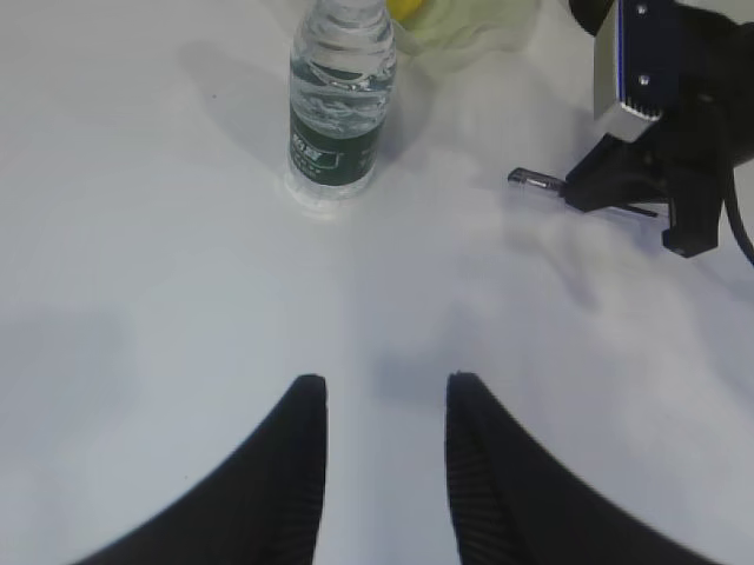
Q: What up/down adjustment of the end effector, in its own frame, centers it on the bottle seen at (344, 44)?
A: 0.071 metres up
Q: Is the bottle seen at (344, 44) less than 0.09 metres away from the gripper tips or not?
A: no
